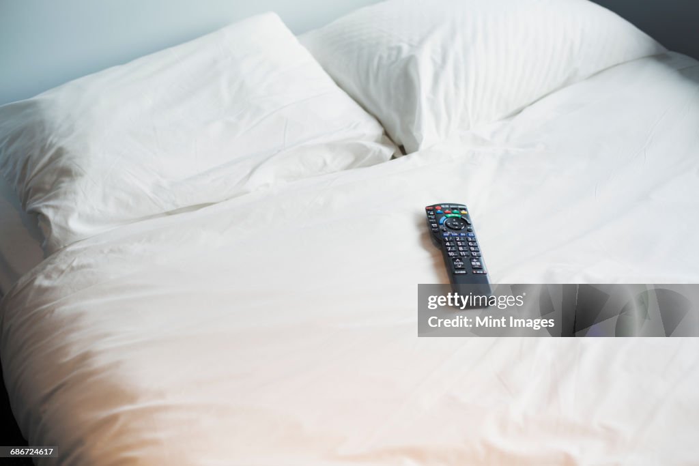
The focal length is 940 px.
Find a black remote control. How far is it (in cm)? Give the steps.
Pixel: (459, 246)
Edges: (440, 204), (478, 291)
Apparent size = √((478 - 440)² + (291 - 204)²) = 95 px
Physical size ≈ 15.5 cm
Depth = focal length · physical size / apparent size = 940 · 15.5 / 95 = 153.4 cm
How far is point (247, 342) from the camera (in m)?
1.384
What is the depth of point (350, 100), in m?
1.888
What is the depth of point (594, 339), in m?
1.405
